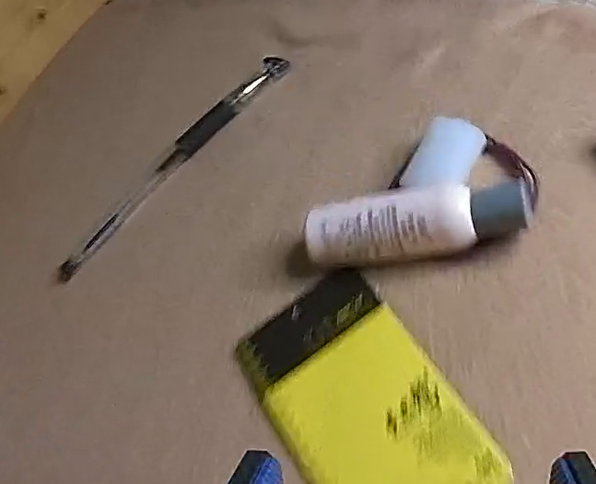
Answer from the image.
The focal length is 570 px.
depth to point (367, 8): 10.8 inches
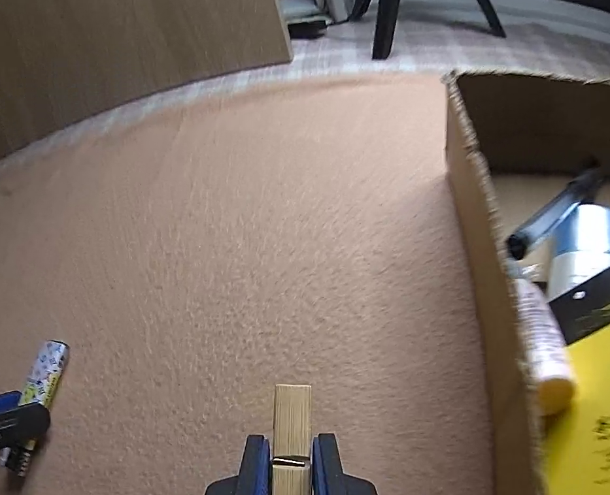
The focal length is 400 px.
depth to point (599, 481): 3.0 inches
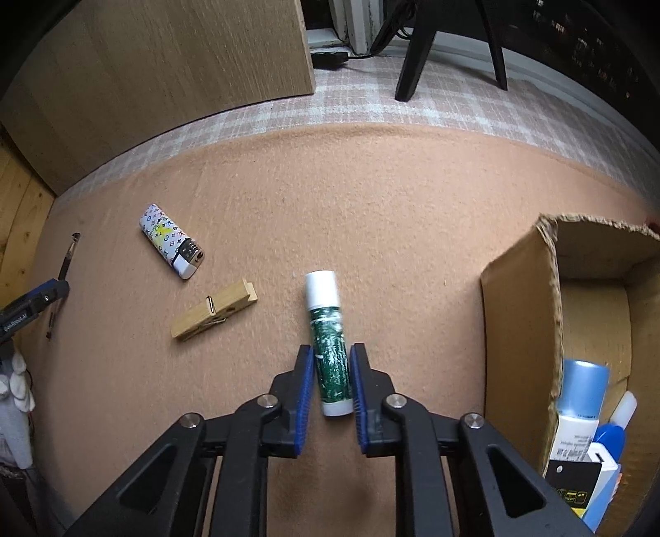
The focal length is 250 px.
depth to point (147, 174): 7.5 inches
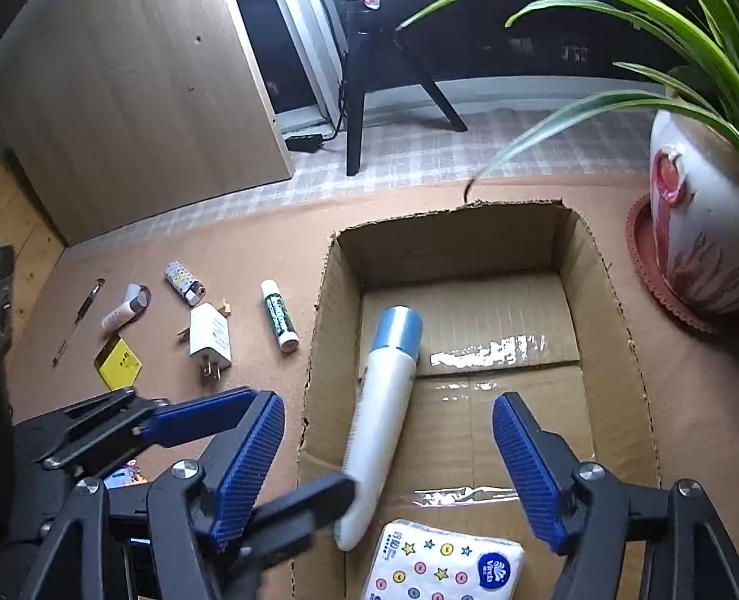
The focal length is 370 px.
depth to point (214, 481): 2.8 inches
